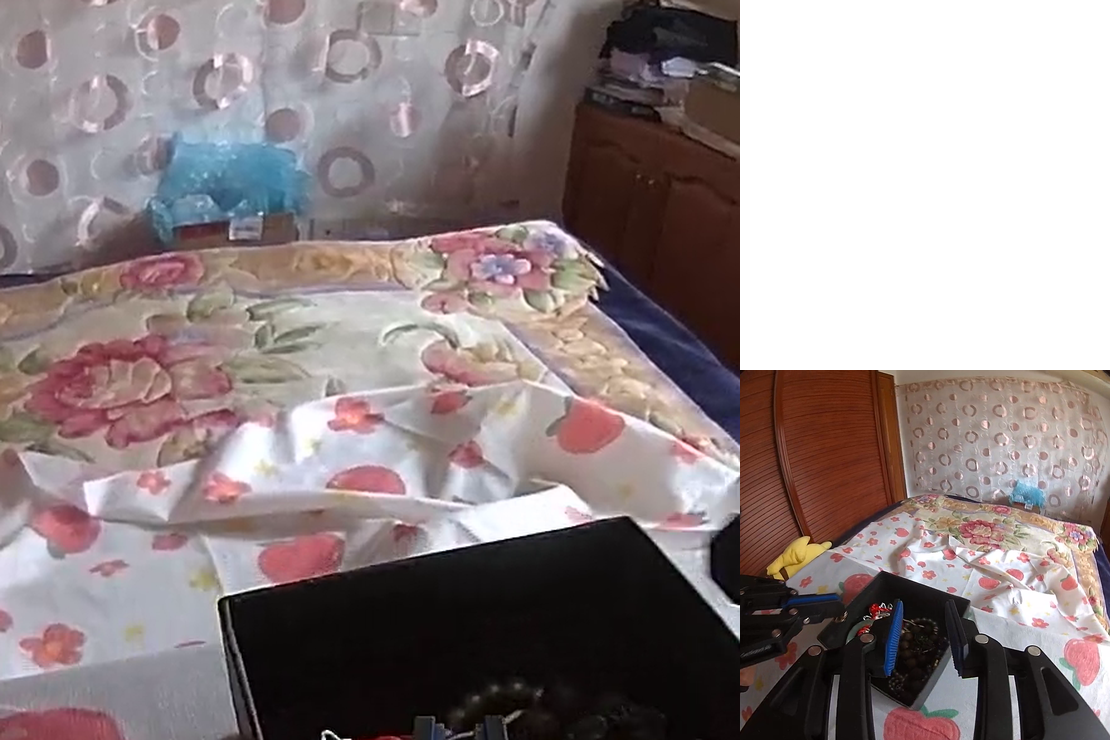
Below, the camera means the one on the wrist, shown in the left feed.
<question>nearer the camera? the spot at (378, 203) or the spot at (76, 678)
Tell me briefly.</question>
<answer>Going with the spot at (76, 678).</answer>
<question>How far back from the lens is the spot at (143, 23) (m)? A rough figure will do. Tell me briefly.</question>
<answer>Maybe 1.7 metres.</answer>
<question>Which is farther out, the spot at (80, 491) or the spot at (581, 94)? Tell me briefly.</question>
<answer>The spot at (581, 94) lies farther out.</answer>
